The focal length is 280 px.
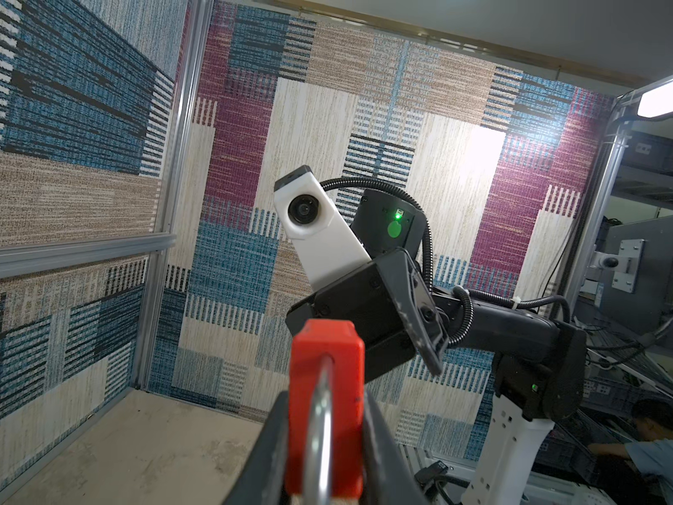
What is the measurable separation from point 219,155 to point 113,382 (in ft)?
1.91

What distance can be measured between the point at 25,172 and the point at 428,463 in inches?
38.82

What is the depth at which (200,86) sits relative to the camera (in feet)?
2.21

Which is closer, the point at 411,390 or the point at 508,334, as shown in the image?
the point at 508,334

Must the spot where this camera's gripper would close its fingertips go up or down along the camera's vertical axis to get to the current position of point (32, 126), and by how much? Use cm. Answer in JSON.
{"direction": "up", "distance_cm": 21.1}

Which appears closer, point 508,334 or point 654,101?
point 508,334

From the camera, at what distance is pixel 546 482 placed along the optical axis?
793mm

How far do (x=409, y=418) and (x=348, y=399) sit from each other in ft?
2.70

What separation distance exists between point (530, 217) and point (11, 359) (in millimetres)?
1062

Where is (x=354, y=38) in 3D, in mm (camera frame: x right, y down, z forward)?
(41, -471, 653)

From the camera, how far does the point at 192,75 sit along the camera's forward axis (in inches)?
26.03

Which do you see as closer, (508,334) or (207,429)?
(508,334)

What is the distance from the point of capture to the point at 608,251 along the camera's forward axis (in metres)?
0.79

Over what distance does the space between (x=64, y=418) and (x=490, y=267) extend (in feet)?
3.25

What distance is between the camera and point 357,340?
0.274 ft

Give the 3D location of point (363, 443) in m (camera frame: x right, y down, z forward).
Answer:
(0.007, 0.046, 0.075)

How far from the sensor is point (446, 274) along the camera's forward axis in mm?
729

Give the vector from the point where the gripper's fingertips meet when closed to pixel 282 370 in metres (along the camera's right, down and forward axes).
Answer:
(-0.145, 0.249, 0.675)

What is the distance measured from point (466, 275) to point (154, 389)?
2.922 feet

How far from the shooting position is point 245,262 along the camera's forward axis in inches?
28.74

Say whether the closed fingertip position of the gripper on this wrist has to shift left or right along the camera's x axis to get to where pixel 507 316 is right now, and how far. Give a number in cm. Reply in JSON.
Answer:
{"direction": "right", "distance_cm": 21.0}

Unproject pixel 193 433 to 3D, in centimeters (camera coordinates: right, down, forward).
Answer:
(-32.5, 38.2, 64.0)

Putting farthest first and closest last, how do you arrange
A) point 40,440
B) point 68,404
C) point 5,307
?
point 68,404, point 40,440, point 5,307

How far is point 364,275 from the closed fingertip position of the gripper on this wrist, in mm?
113

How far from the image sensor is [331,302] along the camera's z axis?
0.663ft

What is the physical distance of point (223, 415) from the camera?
717 millimetres

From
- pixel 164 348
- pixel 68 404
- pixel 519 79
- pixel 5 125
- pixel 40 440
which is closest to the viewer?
pixel 5 125
